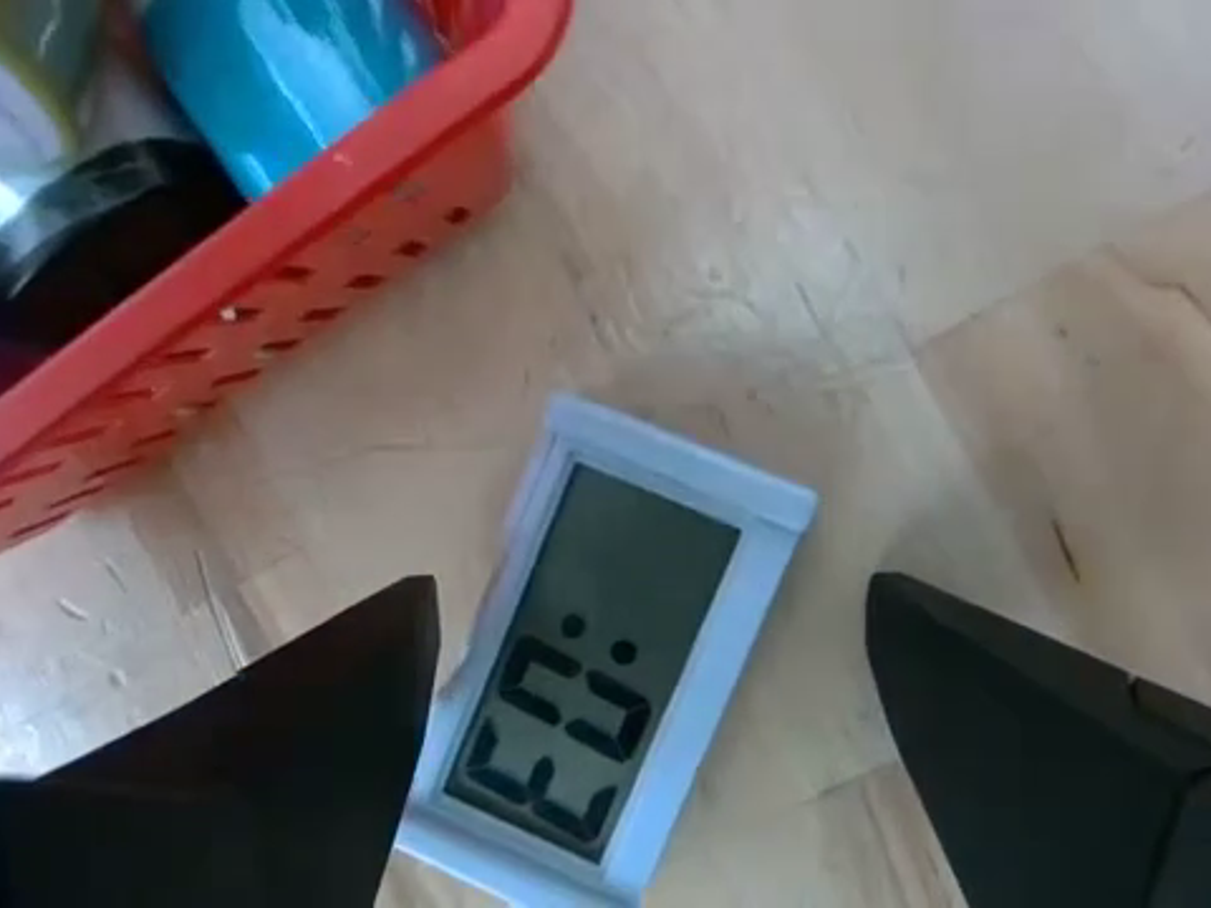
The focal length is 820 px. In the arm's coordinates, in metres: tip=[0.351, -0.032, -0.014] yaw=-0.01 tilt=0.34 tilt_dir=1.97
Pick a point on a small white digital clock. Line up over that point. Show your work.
Small white digital clock: pixel (614, 649)
Going straight down, the gripper lands at: (658, 604)
Gap right in the picture ~ -0.004 m
Gap up in the picture ~ -0.001 m
Picture right, in the arm's axes = (cos(yaw), sin(yaw)) = (cos(-0.01), sin(-0.01)) = (1.000, -0.010)
Picture up, in the arm's axes = (-sin(yaw), cos(yaw)) = (0.010, 1.000)
Move = gap right * picture right + gap up * picture up = -0.004 * (1.000, -0.010) + (-0.001) * (0.010, 1.000) = (-0.004, -0.001) m
Goal = tip + move = (0.351, -0.032) + (-0.004, -0.001) = (0.347, -0.033) m
Length of the move = sqrt((-0.004)**2 + (-0.001)**2) = 0.004 m
Lined up already (within 0.02 m)? 0.004 < 0.02, so yes
